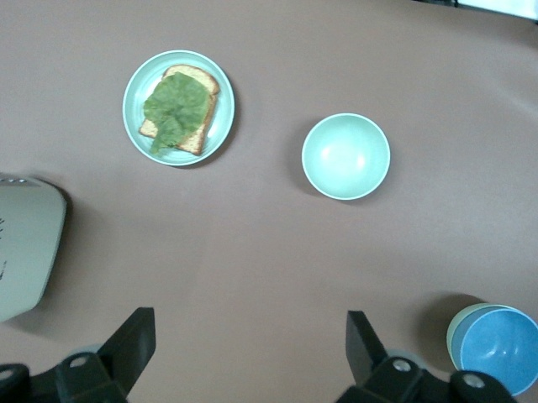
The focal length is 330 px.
| camera proximity the green bowl at (x=451, y=339) vs the plate | green bowl |
| dist the plate at (x=132, y=93) to the mint bowl at (x=345, y=155) (cm) | 39 |
| the mint bowl at (x=345, y=155) width across (cm) | 14 |
| the mint bowl at (x=345, y=155) range from camera (cm) | 55 |
